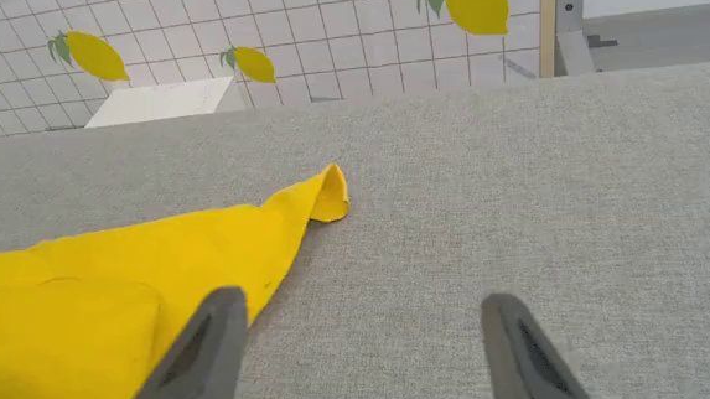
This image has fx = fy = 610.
> At what distance from the camera does the point at <690, 216> appear, in cm? Roughly is fine.
26
> How much distance separates the camera from the point at <574, 182>, in cm? Roughly is fine.
29
> Who is nearer to the camera, the point at <372, 206> or the point at <37, 203>?
point at <372, 206>
> Looking at this photo, what's the depth of the point at <611, 146>, in cm? Roughly is fine.
31
> How far back from the lens is the point at <516, 98>, in cm? Roughly is fine.
37
